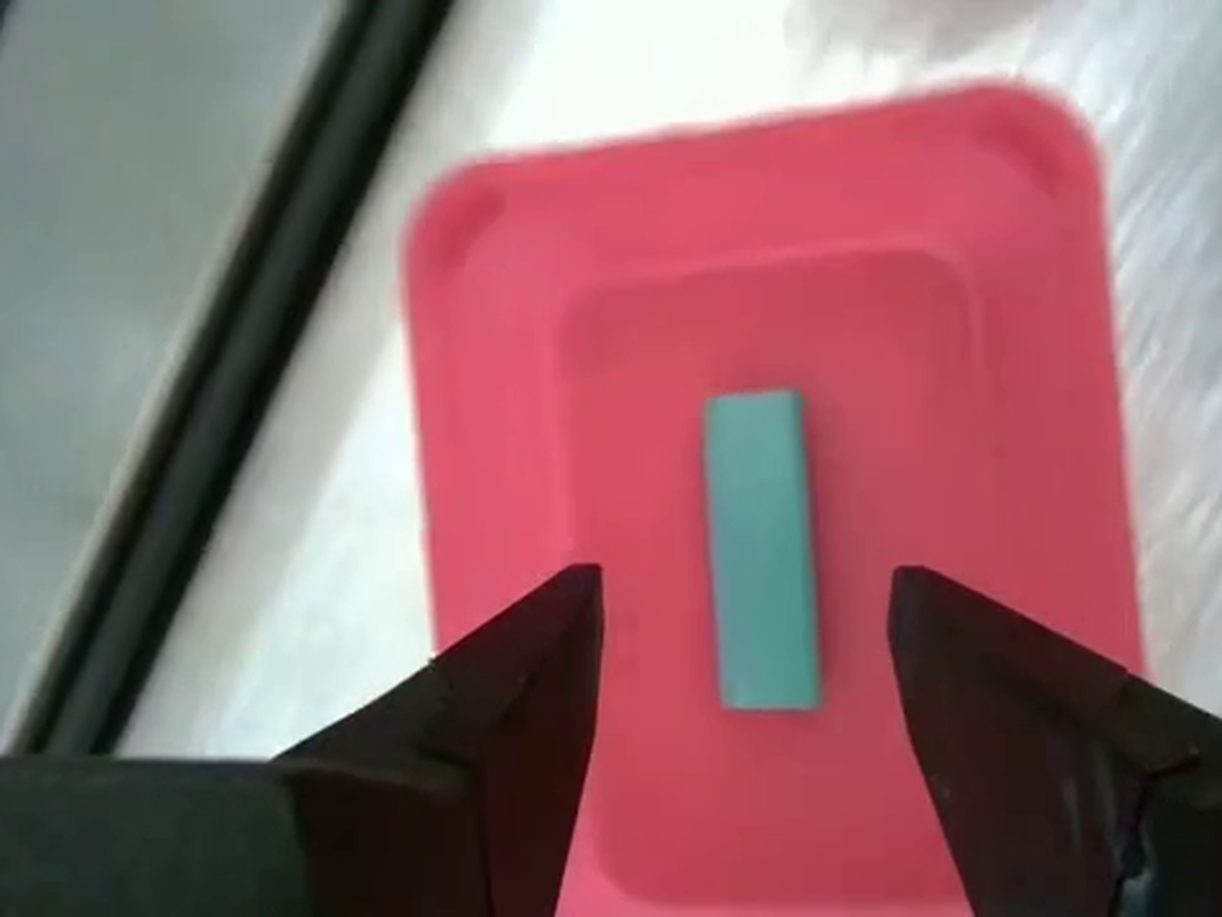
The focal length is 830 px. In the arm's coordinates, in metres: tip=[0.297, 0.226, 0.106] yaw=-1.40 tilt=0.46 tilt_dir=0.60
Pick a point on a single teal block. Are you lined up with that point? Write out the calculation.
Single teal block: at (765, 546)
Where the gripper would land: (766, 573)
Offset right in the image: about 0.000 m
Offset up in the image: about 0.007 m
Image right, in the arm's axes = (cos(yaw), sin(yaw)) = (cos(-1.40), sin(-1.40)) = (0.170, -0.985)
Image up, in the arm's axes = (-sin(yaw), cos(yaw)) = (0.985, 0.170)
Move = offset right * image right + offset up * image up = 0.000 * (0.170, -0.985) + 0.007 * (0.985, 0.170) = (0.007, 0.001) m
Goal = tip + move = (0.297, 0.226) + (0.007, 0.001) = (0.304, 0.227) m
Distance to move = sqrt(0.007^2 + 0.001^2) = 0.007 m
Lined up (within 0.02 m)? 0.007 < 0.02, so yes
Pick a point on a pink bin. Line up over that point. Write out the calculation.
Pink bin: at (512, 383)
Where the gripper would land: (766, 573)
Offset right in the image: about -0.063 m
Offset up in the image: about 0.048 m
Image right, in the arm's axes = (cos(yaw), sin(yaw)) = (cos(-1.40), sin(-1.40)) = (0.170, -0.985)
Image up, in the arm's axes = (-sin(yaw), cos(yaw)) = (0.985, 0.170)
Move = offset right * image right + offset up * image up = -0.063 * (0.170, -0.985) + 0.048 * (0.985, 0.170) = (0.037, 0.070) m
Goal = tip + move = (0.297, 0.226) + (0.037, 0.070) = (0.334, 0.296) m
Distance to move = sqrt(0.037^2 + 0.070^2) = 0.079 m
Lined up already (within 0.02 m)? 0.079 >= 0.02, so no
